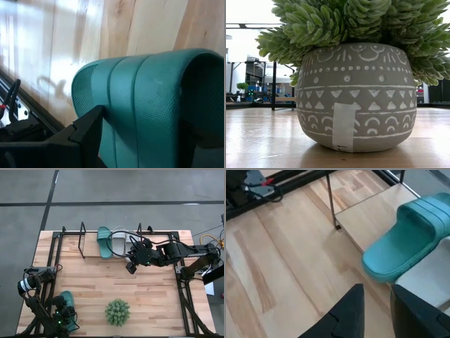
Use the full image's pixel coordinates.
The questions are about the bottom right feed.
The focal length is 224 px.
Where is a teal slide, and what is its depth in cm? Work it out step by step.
Pixel: (413, 236)
Edges: (396, 216), (427, 254)
Span in pixels = sqrt((427 - 396)^2 + (254 - 216)^2) = 49 px
Actual span: about 10.3 cm
Depth = focal length * actual span / span in pixels = 224 * 10.3 / 49 = 47.1 cm
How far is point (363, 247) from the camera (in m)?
0.470
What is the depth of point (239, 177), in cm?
51.5
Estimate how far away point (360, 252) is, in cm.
47.9
